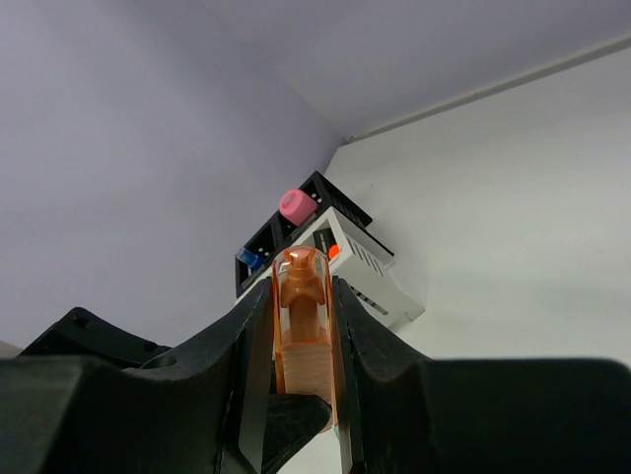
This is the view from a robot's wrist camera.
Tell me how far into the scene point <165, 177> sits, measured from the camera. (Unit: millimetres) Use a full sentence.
From the lens, point <165, 177> is about 677 millimetres away.
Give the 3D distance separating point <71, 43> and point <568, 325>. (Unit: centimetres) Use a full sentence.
The distance of point <71, 43> from point <568, 325> is about 76 centimetres.
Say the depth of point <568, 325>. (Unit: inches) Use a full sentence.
The camera is separated from point <568, 325> by 13 inches.
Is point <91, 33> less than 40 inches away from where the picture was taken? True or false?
true
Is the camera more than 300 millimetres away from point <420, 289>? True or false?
true
